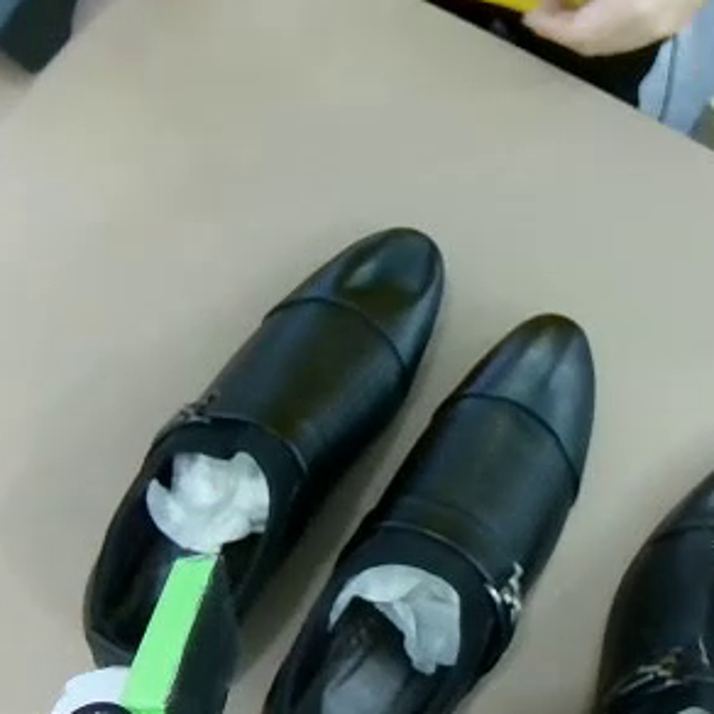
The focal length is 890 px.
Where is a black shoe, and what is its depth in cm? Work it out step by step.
Pixel: (470, 514)
Edges: (369, 517), (517, 616)
Apparent span = sqrt((517 - 369)^2 + (616 - 517)^2) = 178 px
True span: about 7.6 cm
Distance from the camera = focal length * true span / apparent span = 890 * 7.6 / 178 = 38.0 cm
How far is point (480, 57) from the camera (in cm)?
55.8
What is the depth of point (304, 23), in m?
0.557
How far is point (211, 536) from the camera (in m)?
0.384
